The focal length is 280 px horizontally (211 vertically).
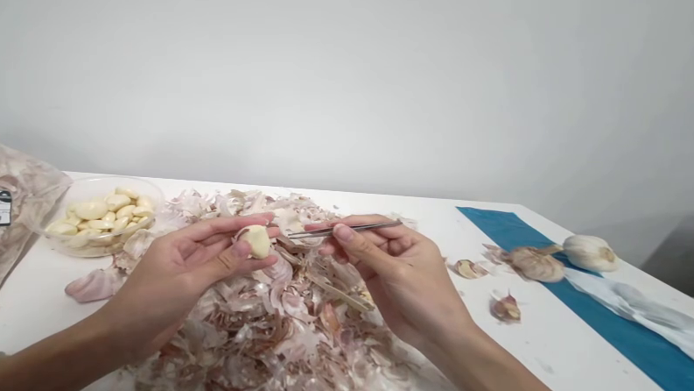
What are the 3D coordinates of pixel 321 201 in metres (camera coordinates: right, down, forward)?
(-0.045, 0.014, 0.504)

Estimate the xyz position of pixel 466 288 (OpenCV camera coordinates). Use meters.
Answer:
(0.128, 0.141, 0.430)

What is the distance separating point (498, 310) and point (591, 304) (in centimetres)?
14.5

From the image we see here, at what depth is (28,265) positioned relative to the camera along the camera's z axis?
0.208 m

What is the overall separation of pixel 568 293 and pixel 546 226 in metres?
0.236

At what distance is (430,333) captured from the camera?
222 millimetres

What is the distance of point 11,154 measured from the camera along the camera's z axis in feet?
0.644

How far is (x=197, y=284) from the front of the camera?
0.161m

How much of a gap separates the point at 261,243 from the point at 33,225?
25.1cm

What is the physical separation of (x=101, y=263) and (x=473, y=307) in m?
0.408

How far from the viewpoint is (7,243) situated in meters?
0.176

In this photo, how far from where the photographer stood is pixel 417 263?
23.2 centimetres

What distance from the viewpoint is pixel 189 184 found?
404mm

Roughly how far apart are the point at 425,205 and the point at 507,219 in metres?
0.154

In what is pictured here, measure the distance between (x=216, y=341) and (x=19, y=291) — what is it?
0.193 metres

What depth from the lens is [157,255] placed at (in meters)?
0.167

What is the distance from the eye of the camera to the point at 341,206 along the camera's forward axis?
50.7 cm

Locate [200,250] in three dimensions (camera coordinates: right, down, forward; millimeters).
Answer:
(-110, 60, 201)
